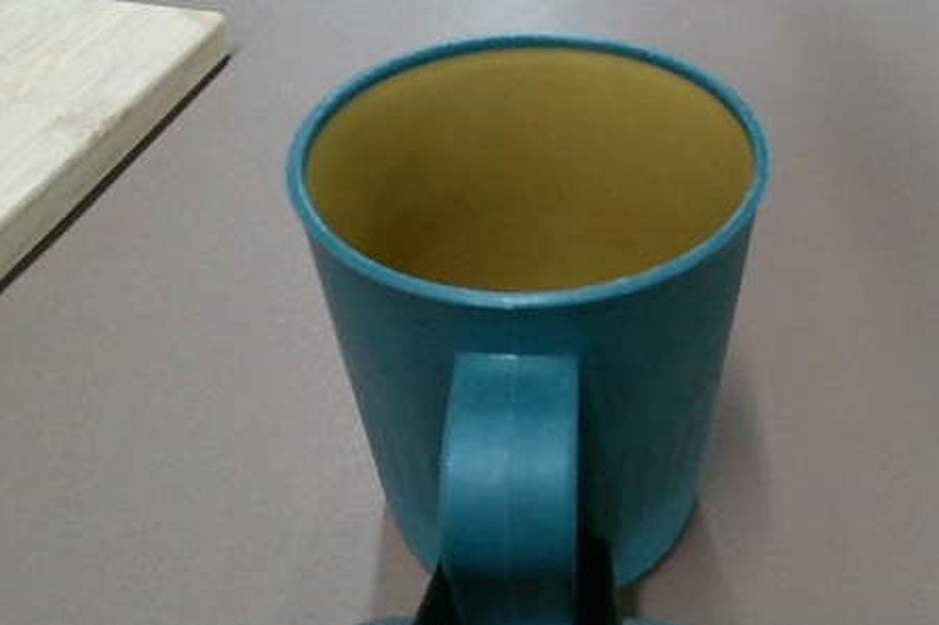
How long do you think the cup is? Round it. 5 inches
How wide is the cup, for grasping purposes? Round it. 3 inches
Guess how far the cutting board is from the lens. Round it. 11 inches
